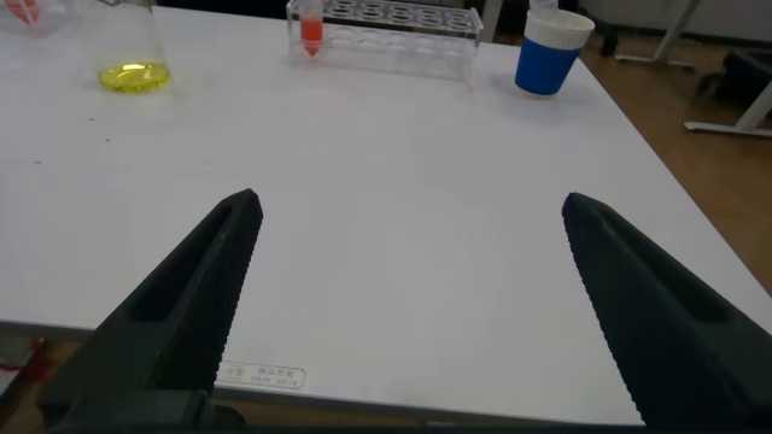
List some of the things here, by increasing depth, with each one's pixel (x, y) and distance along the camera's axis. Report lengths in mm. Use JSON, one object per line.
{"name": "glass beaker with yellow liquid", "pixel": [121, 41], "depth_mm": 394}
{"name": "blue and white paper cup", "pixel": [554, 39], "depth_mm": 444}
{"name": "clear container with red liquid", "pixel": [374, 35], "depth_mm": 600}

